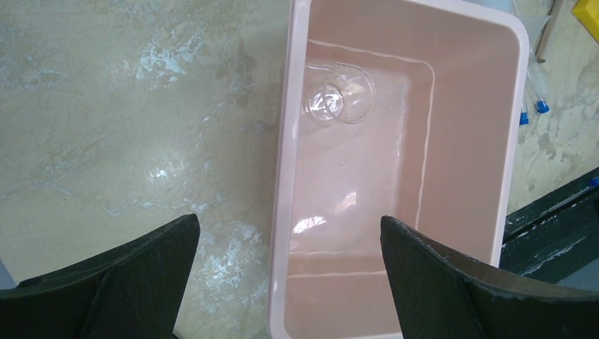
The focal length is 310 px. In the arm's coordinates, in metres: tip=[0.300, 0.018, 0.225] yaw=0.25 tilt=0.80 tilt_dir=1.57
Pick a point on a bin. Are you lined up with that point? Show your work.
Bin: pixel (282, 176)
Where the gripper would land if it went straight down: (251, 179)
Offset right in the picture ≈ 0.010 m
Offset up in the picture ≈ 0.015 m
Picture right, in the arm's axes = (cos(yaw), sin(yaw)) = (cos(0.25), sin(0.25)) = (0.969, 0.247)
Picture up, in the arm's axes = (-sin(yaw), cos(yaw)) = (-0.247, 0.969)
Move = offset right · picture right + offset up · picture up = 0.010 · (0.969, 0.247) + 0.015 · (-0.247, 0.969) = (0.006, 0.017) m
Goal = tip + move = (0.300, 0.018) + (0.006, 0.017) = (0.306, 0.035) m
Length of the move = √(0.006² + 0.017²) = 0.018 m
Lined up (within 0.02 m)? 0.018 < 0.02, so yes
